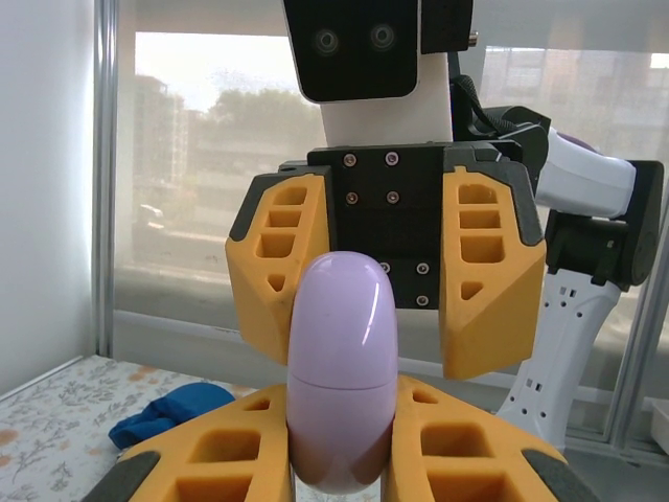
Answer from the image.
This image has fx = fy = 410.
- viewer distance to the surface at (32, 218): 72 centimetres
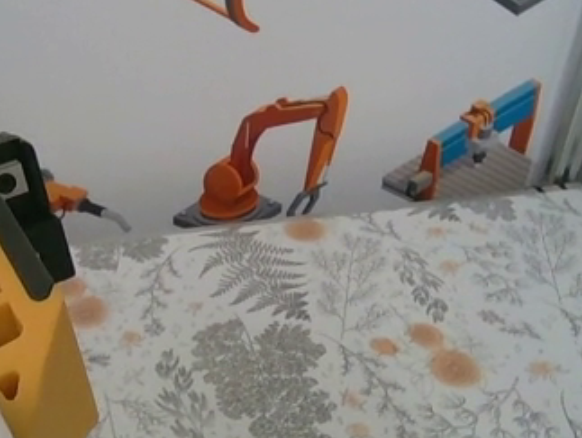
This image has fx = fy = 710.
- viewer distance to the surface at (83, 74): 67 centimetres
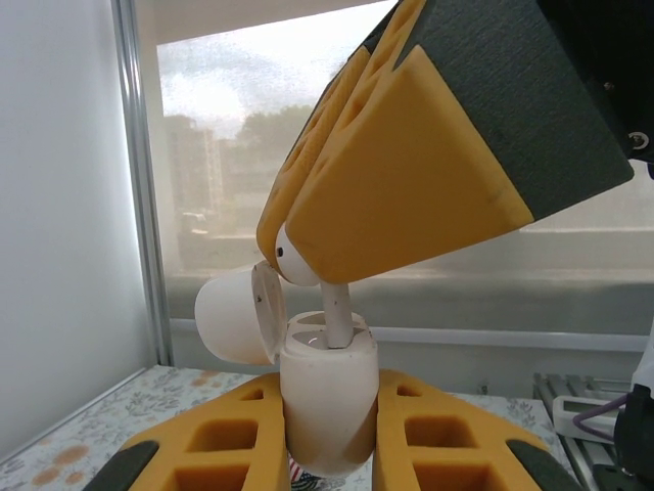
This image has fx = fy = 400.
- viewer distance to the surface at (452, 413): 7 centimetres
